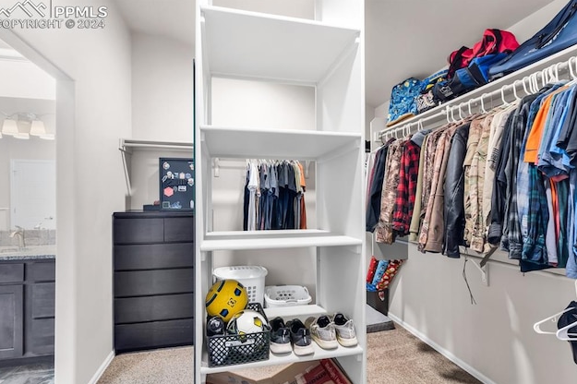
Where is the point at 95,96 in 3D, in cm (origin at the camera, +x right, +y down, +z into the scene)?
(-136, -67, 199)

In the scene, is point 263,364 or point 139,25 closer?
point 263,364

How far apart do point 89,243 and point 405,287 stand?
268 cm

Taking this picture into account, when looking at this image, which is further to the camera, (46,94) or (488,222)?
(46,94)

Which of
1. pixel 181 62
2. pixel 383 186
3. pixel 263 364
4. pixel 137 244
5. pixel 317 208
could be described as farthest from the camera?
pixel 181 62

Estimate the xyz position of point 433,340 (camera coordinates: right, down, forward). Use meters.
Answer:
(1.21, 1.24, 2.37)

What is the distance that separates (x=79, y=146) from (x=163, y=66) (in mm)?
1479

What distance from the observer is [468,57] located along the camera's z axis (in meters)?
1.71

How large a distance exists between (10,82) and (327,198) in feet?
9.20

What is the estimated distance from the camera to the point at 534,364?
1.59m

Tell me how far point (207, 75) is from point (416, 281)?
244 centimetres

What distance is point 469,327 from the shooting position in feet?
6.66

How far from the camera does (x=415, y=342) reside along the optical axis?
2.46 metres

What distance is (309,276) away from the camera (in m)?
3.26

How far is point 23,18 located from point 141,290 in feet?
6.19

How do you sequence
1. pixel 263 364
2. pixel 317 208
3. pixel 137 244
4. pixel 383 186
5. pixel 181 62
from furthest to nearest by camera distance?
pixel 181 62 → pixel 137 244 → pixel 383 186 → pixel 317 208 → pixel 263 364

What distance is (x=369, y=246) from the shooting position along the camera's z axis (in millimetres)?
3069

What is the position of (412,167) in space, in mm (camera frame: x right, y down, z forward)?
(763, -150, 1758)

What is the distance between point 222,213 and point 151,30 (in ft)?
6.26

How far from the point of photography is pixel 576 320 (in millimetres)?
956

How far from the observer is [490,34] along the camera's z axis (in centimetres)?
155

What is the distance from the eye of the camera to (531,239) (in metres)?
1.01

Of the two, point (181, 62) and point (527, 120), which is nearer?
point (527, 120)
